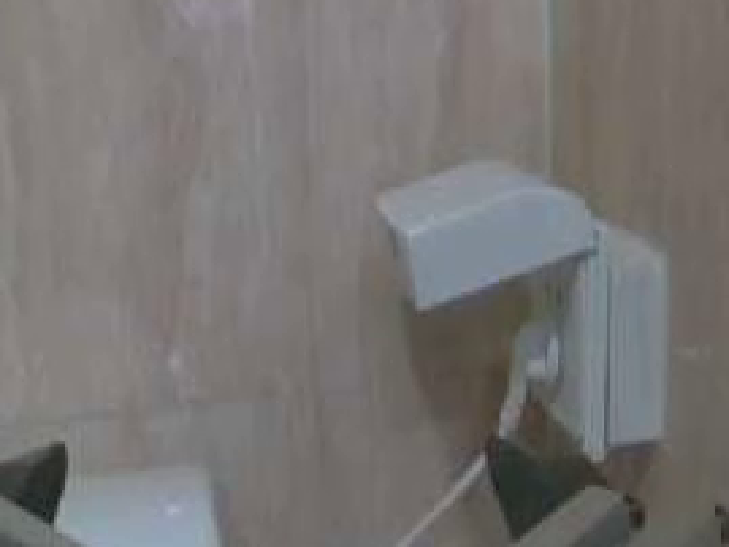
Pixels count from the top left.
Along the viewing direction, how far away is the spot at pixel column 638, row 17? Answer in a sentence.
Seen from the camera, the spot at pixel column 638, row 17 lies at a depth of 56.2 centimetres.
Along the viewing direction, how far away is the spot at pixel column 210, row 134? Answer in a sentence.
Seen from the camera, the spot at pixel column 210, row 134 lies at a depth of 58.7 centimetres.
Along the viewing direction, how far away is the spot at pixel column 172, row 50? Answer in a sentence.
Seen from the camera, the spot at pixel column 172, row 50 lies at a depth of 57.8 centimetres.
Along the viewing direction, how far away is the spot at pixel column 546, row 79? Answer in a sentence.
Seen from the camera, the spot at pixel column 546, row 79 lies at a depth of 62.9 centimetres.
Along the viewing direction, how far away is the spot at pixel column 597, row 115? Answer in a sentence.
Seen from the camera, the spot at pixel column 597, row 115 lies at a depth of 61.8 centimetres.
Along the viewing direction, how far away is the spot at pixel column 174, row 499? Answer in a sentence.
Seen from the camera, the spot at pixel column 174, row 499 lies at a depth of 50.0 centimetres.
